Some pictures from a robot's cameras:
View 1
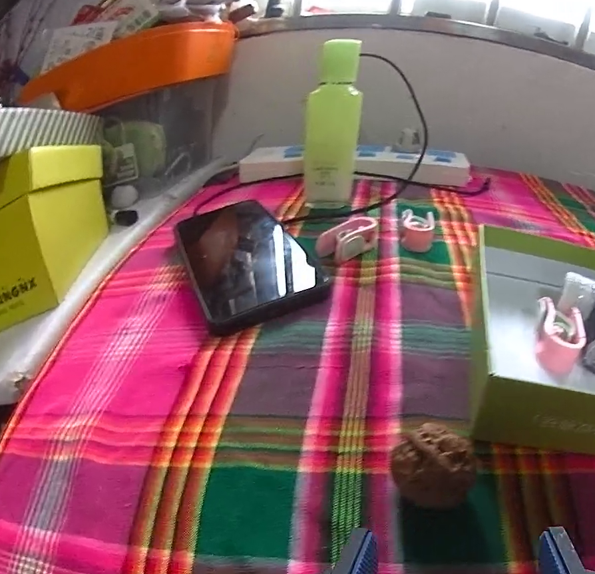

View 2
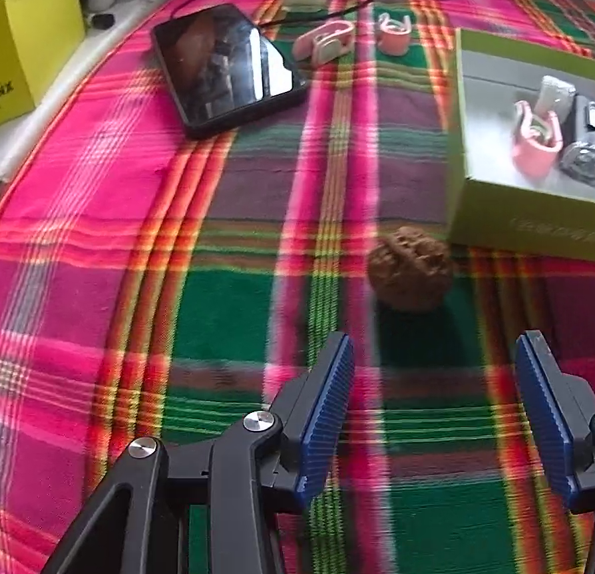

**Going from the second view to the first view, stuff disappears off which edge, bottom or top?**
Bottom.

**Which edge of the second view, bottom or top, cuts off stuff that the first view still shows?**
Top.

